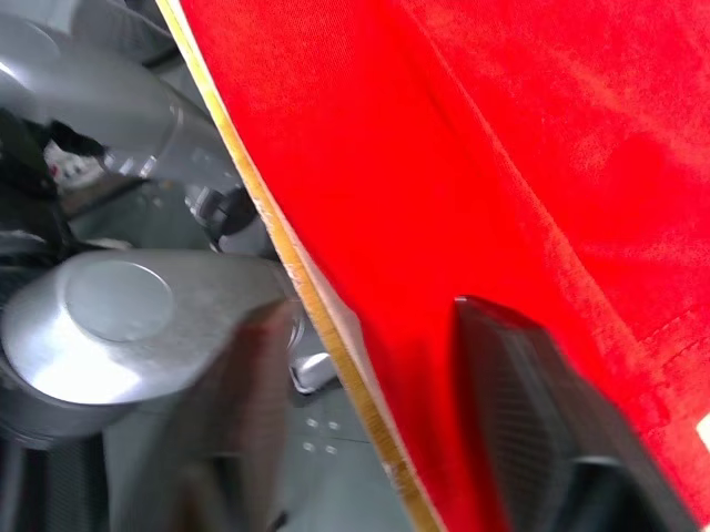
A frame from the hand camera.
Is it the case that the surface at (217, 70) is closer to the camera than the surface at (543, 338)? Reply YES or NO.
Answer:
NO
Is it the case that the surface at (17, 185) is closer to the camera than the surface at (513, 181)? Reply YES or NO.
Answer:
NO
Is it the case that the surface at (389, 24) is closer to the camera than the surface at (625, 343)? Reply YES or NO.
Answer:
NO
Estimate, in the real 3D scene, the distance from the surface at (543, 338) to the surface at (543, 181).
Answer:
0.054 metres
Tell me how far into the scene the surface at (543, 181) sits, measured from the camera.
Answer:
0.112 metres
